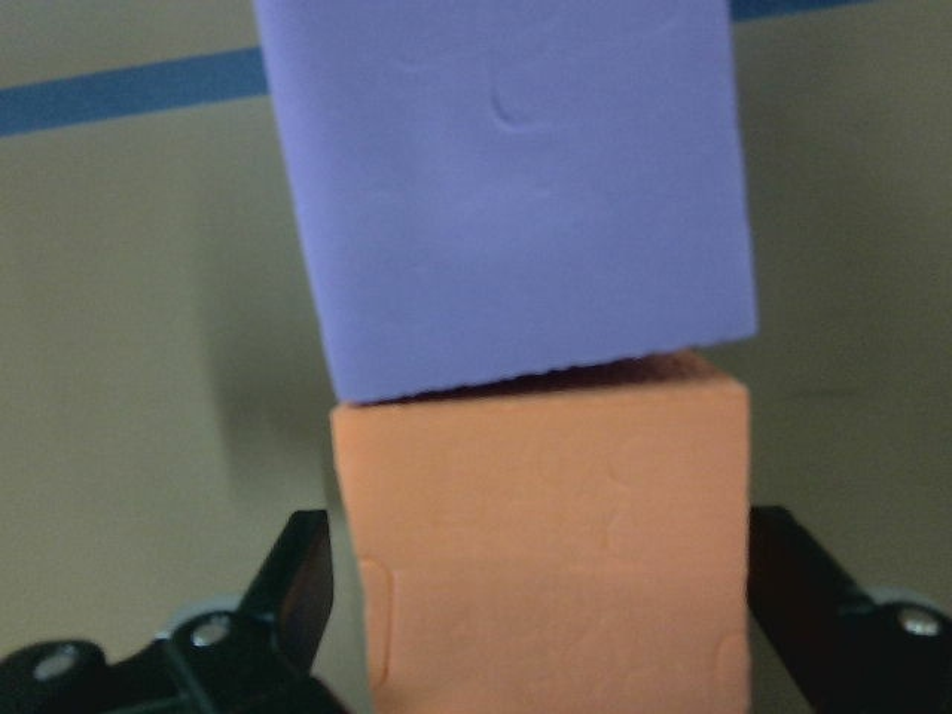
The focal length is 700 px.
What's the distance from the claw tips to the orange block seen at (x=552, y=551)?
It's 0.058 meters.
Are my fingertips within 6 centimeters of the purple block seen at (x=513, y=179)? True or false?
False
